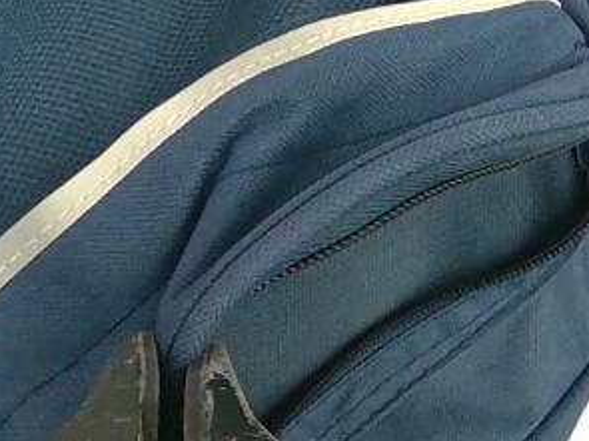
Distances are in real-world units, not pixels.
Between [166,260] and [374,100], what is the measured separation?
1.99 inches

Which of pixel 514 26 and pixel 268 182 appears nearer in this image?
pixel 268 182

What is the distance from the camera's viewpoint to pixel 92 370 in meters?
0.158

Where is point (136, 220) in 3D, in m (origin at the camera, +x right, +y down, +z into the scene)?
(-0.030, 0.000, 0.162)

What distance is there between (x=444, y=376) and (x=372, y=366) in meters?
0.022

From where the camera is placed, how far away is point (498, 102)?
17.7cm

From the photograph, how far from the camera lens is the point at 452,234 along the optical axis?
0.235 m

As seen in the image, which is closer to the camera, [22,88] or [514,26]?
[514,26]

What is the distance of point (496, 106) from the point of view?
0.175 meters

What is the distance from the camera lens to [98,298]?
0.162 metres

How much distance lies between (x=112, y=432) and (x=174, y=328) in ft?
0.145

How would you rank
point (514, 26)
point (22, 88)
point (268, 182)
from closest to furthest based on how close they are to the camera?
point (268, 182) → point (514, 26) → point (22, 88)

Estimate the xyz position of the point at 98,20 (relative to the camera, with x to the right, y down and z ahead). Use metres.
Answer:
(-0.053, -0.054, 0.229)

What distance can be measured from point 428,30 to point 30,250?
0.090 m

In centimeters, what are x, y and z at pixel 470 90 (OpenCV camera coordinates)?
(3.4, -2.6, 18.1)

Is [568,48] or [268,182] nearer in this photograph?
[268,182]

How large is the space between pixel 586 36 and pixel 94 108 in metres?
0.120

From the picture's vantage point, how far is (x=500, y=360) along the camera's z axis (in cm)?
24.0

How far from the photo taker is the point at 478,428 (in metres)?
0.241

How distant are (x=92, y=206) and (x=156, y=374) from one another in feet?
0.148

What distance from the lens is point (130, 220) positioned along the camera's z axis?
16.1 cm

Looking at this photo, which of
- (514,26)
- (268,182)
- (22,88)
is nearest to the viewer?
(268,182)

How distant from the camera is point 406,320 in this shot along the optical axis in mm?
227
